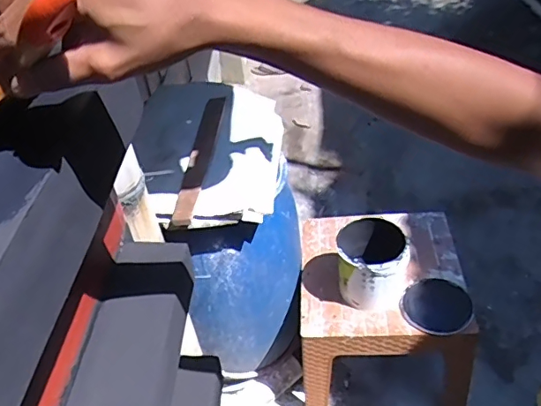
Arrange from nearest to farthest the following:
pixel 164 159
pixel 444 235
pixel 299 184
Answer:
pixel 164 159 → pixel 444 235 → pixel 299 184

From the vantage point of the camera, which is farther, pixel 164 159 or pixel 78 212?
pixel 164 159

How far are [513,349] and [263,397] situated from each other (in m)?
0.93

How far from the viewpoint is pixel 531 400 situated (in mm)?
1625

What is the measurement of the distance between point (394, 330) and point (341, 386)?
1.608 feet

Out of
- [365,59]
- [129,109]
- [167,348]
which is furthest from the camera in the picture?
[167,348]

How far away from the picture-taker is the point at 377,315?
4.494 ft

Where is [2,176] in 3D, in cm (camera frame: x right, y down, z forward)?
(-18.2, -1.8, 34.1)

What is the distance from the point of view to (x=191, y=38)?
0.975 feet

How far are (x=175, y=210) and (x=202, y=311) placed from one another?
0.37 metres

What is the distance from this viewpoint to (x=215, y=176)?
1185mm

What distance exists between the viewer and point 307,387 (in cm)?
156.2

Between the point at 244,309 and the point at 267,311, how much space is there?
9.0 cm

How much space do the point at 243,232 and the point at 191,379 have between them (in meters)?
0.47

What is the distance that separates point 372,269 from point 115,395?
2.793ft

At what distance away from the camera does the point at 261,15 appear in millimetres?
303

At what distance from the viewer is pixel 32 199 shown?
1.050ft

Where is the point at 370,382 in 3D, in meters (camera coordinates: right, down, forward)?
(0.343, 0.618, 1.708)

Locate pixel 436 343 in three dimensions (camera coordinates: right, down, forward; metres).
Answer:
(0.440, 0.373, 1.315)

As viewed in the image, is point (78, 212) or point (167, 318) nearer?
point (78, 212)

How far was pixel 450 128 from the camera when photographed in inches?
13.84

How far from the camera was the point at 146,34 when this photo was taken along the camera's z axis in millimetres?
287

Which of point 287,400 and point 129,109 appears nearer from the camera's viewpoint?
point 129,109
